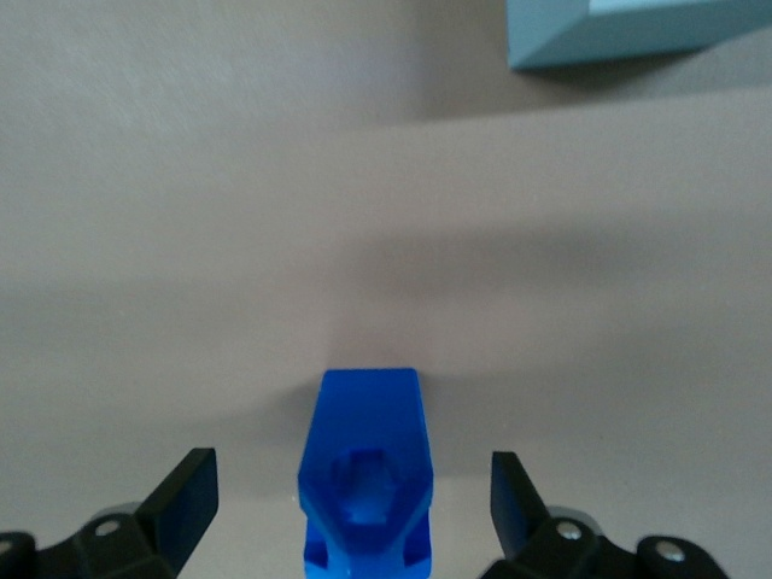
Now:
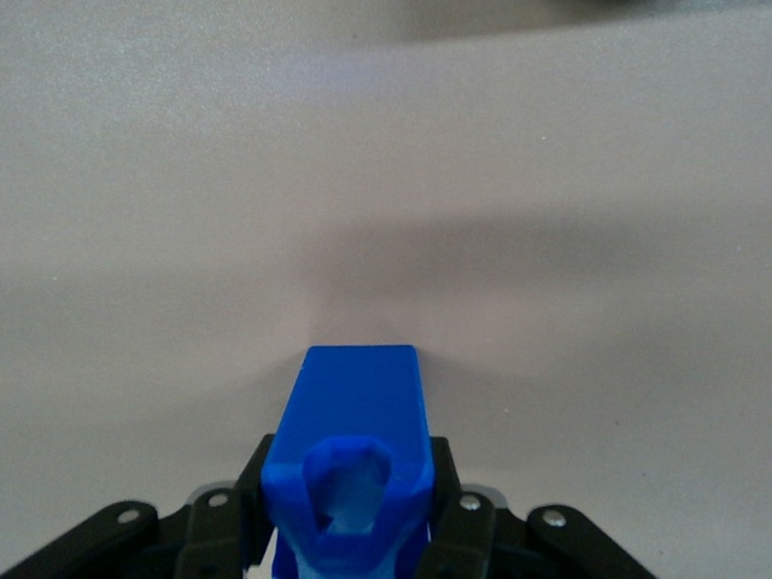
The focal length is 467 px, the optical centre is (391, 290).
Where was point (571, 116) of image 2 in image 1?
[559, 178]
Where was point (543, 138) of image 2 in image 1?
[536, 196]
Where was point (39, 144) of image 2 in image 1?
[116, 203]
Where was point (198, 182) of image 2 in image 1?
[245, 234]
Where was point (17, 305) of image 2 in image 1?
[90, 335]
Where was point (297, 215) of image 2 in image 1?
[328, 260]
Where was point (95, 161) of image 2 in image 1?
[161, 216]
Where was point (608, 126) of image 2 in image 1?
[591, 186]
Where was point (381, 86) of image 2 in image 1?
[400, 155]
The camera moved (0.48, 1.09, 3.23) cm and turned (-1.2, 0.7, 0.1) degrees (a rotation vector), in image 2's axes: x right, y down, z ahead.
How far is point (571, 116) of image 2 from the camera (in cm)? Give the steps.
Match in image 1: (559, 178)
Lens distortion: small
Corrected for the turn = (559, 178) rotated by (1.2, -0.7, -0.1) degrees = (553, 168)
Disparity in y = 168 - 116 = 52 px
Pixels from centre = 168 - 290 = -122 px
Depth = (focal length * move down - pixels from centre * move ahead) / disparity = (467 * 1.09 - (-122) * 3.23) / 52 = (509.03 - (-394.06)) / 52 = 903.09 / 52 = 17.4 cm
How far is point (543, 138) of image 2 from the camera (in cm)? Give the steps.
Match in image 1: (536, 196)
Lens distortion: small
Corrected for the turn = (536, 196) rotated by (1.2, -0.7, -0.1) degrees = (530, 186)
Disparity in y = 186 - 138 = 48 px
Pixels from centre = 186 - 290 = -104 px
Depth = (focal length * move down - pixels from centre * move ahead) / disparity = (467 * 1.09 - (-104) * 3.23) / 48 = (509.03 - (-335.92)) / 48 = 844.95 / 48 = 17.6 cm
